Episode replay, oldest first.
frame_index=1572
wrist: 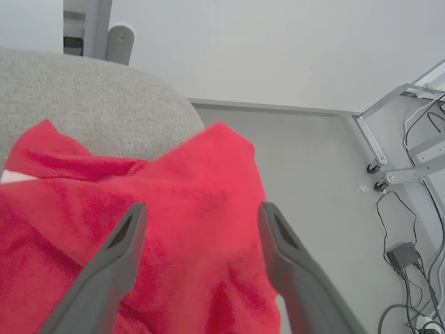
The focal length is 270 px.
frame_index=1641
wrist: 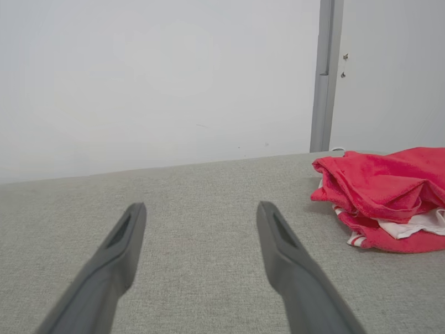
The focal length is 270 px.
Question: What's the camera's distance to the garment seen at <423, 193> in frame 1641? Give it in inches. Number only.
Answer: 11.6

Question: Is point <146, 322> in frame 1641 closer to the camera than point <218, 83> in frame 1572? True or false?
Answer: true

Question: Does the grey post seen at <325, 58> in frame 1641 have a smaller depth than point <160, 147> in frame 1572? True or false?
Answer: false

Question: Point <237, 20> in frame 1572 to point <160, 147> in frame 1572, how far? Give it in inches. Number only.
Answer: 18.7

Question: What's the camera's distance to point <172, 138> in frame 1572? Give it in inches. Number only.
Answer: 10.9

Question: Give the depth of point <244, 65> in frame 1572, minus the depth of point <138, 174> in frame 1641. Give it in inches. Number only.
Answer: 11.4

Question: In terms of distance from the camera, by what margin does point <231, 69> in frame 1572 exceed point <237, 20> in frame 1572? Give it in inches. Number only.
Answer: 4.6

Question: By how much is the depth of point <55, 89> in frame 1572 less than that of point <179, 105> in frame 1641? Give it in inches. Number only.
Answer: 13.9

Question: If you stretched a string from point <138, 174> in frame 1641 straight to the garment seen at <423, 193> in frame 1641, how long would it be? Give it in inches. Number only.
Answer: 14.9

